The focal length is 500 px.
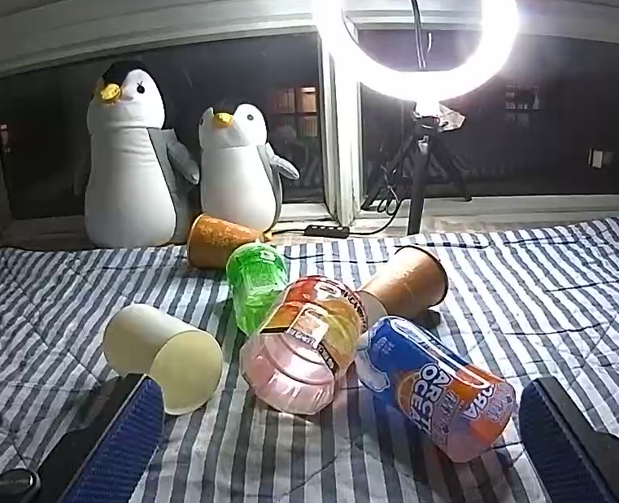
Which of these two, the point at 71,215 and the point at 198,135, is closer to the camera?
the point at 198,135

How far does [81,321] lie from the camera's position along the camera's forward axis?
0.560 m

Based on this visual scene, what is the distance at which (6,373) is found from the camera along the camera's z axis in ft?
1.504

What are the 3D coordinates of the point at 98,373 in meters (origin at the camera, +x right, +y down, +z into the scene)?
(-0.213, 0.122, 0.464)

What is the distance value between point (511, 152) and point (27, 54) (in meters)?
0.889

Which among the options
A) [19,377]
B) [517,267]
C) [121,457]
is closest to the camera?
[121,457]

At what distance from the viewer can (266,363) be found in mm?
391

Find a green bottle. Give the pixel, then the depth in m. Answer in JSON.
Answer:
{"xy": [256, 285], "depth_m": 0.499}

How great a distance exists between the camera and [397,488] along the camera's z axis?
0.318 metres

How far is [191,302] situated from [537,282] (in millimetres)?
422

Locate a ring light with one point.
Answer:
(415, 8)

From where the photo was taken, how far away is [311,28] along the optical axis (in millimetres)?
743

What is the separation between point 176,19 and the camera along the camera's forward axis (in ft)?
2.356

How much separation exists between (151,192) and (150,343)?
1.324 ft

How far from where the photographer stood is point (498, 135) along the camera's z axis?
0.827 meters

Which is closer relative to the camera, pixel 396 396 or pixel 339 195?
pixel 396 396

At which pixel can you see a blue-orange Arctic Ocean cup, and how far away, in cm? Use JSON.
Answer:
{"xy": [439, 387], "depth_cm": 33.2}

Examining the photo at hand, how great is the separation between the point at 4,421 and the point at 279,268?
33.1 centimetres

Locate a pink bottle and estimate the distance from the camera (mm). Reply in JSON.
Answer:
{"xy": [305, 358], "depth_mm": 375}

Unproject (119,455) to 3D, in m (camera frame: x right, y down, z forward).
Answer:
(-0.040, 0.043, 0.094)

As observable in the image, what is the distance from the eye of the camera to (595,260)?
60.7 centimetres
